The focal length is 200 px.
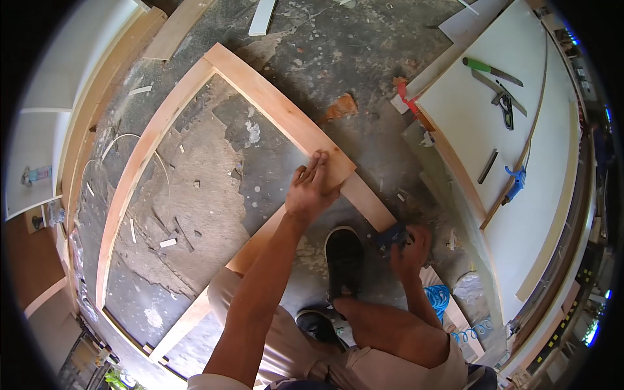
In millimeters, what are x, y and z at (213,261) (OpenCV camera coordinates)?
(-302, 167, 537)

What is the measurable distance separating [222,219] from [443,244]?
69.5 cm

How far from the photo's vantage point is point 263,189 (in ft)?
1.632

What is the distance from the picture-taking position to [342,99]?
45.3 centimetres

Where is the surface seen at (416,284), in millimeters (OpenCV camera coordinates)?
(242, 184, 402)

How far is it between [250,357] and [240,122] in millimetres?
497

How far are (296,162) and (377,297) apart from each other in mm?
481

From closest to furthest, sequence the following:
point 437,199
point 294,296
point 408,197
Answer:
point 437,199, point 408,197, point 294,296

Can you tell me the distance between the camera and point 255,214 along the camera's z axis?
0.510 meters

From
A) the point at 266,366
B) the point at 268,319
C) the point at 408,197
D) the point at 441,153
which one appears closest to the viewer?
the point at 268,319

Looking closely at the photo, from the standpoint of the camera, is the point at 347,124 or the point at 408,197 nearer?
the point at 347,124

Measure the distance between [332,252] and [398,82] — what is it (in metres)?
0.496

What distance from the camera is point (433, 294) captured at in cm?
52.3

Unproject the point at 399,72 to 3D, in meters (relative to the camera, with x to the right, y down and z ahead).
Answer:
(0.245, -0.380, 0.442)

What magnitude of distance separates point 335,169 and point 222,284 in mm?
368

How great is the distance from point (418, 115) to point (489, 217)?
30.1 centimetres

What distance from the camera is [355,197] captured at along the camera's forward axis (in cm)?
50.7

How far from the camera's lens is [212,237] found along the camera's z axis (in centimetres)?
52.2

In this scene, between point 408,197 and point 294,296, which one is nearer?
point 408,197

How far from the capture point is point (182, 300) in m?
0.561

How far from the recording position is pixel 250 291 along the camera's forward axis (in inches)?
11.02

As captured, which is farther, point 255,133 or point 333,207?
point 333,207

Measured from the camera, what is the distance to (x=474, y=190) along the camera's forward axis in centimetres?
35.9
